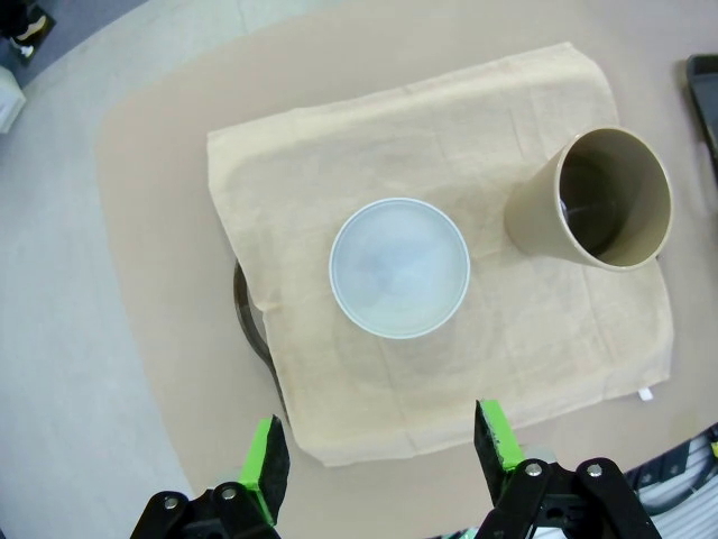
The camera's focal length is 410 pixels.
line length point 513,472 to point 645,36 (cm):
56.2
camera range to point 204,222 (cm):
37.2
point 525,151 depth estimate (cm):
35.7
